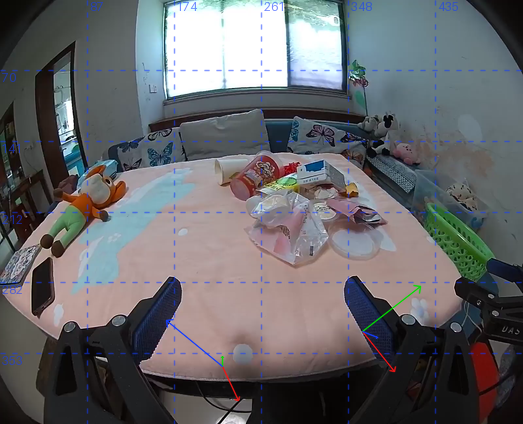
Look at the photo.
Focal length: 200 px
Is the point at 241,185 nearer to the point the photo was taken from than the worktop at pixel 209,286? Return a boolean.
false
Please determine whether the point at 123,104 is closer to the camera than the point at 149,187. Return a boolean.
false
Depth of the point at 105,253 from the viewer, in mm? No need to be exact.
307 mm
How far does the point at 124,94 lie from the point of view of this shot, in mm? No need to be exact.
1162 mm
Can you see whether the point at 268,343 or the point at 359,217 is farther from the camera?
the point at 359,217
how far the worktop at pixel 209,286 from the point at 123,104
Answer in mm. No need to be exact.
1835 mm
